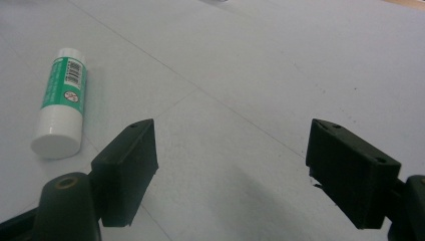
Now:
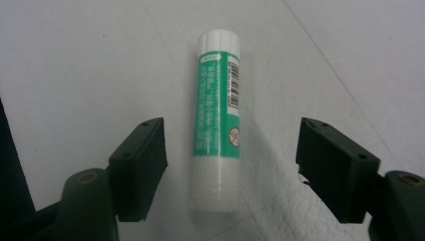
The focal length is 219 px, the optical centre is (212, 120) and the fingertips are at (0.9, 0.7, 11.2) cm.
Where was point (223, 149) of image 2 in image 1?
[57, 101]
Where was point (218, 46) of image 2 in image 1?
[62, 55]
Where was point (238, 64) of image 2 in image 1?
[79, 64]
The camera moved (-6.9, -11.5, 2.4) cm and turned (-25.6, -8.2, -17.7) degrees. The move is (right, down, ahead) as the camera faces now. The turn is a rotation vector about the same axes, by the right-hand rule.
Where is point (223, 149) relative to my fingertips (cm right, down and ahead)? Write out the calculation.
Match in image 1: (57, 101)
Lens distortion: small
Without the rotation = (57, 101) rotated by (25.6, 8.2, 17.7) degrees = (105, -51)
Parallax in y = -51 - 149 = -200 px
Pixels from centre = -51 - 120 = -171 px
Depth = (focal length * move down - pixels from centre * move ahead) / parallax = (219 * (-11.5) - (-171) * 2.4) / (-200) = (-2518.5 - (-410.4)) / (-200) = -2108.1 / (-200) = 10.5 cm
Right of the camera = (x - centre x) * depth / focal length = (223 - 212) * 10.5 / 219 = 0.5 cm
Down from the camera = (y - centre y) * depth / focal length = (149 - 120) * 10.5 / 219 = 1.4 cm
Offset = (right, down, depth) - fingertips = (0.5, 1.4, 10.5) - (0.9, 0.7, 11.2) = (-0.4, 0.7, -0.7) cm
Between the fingers? yes
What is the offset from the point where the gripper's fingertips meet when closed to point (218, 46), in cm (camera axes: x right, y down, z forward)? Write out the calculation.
Match in image 1: (62, 55)
Lens distortion: small
Without the rotation = (62, 55) rotated by (25.6, 8.2, 17.7) degrees = (113, -118)
Parallax in y = -118 - 46 = -164 px
Pixels from centre = -118 - 120 = -238 px
Depth = (focal length * move down - pixels from centre * move ahead) / parallax = (219 * (-11.5) - (-238) * 2.4) / (-164) = (-2518.5 - (-571.2)) / (-164) = -1947.3 / (-164) = 11.9 cm
Right of the camera = (x - centre x) * depth / focal length = (218 - 212) * 11.9 / 219 = 0.3 cm
Down from the camera = (y - centre y) * depth / focal length = (46 - 120) * 11.9 / 219 = -4.0 cm
Offset = (right, down, depth) - fingertips = (0.3, -4.0, 11.9) - (0.9, 0.7, 11.2) = (-0.6, -4.7, 0.7) cm
Between the fingers? no
